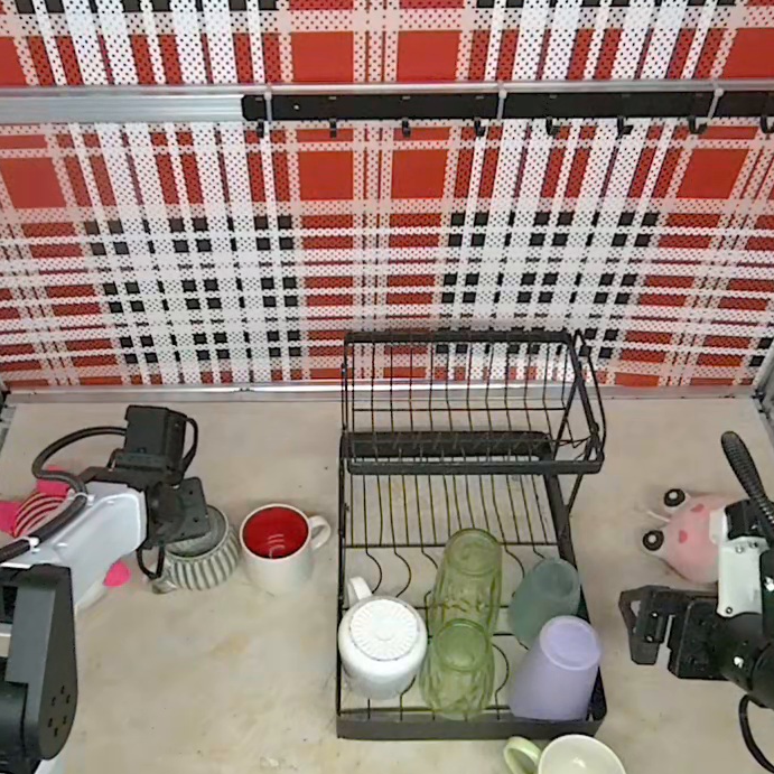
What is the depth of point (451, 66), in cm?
90.5
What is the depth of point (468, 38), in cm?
87.8
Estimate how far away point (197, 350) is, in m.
1.245
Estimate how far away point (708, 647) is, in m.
0.653
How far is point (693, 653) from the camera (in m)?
0.652
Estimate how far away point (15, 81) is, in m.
0.904
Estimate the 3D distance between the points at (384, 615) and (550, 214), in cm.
56.6
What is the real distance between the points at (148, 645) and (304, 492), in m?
0.291
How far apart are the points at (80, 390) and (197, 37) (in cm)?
58.8
